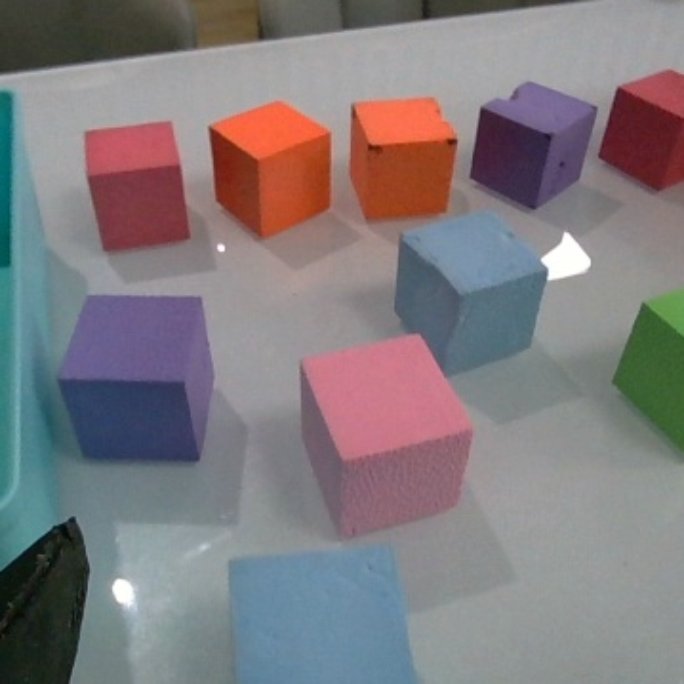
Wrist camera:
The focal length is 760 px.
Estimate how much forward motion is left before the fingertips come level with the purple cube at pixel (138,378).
210 millimetres
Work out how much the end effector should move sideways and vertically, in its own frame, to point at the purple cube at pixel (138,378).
82 millimetres left and 110 millimetres down
